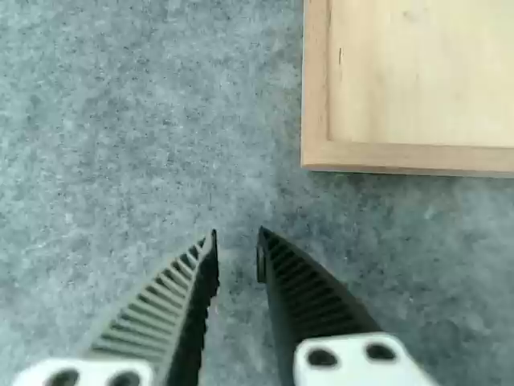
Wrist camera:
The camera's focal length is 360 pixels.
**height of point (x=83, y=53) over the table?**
About 0.0 cm.

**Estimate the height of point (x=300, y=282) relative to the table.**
About 4.4 cm.

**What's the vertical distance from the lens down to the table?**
About 15.1 cm.

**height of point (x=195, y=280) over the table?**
About 4.6 cm.

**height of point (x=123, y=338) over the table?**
About 6.4 cm.

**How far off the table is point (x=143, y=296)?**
About 5.1 cm.

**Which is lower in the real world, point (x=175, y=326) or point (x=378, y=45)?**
Point (x=378, y=45).

